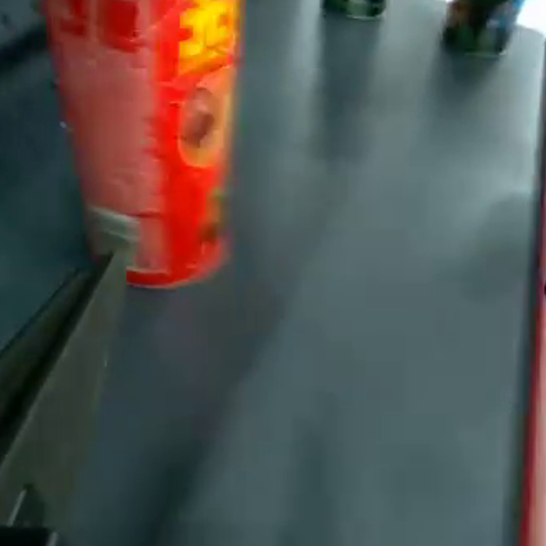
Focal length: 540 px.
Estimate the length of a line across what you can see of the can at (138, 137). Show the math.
Physical size ≈ 6.4 cm
Opposite edges: (70, 137), (230, 137)
Apparent size = 230 - 70 = 160 px
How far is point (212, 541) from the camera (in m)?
0.192
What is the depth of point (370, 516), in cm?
20.7
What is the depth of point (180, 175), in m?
0.220
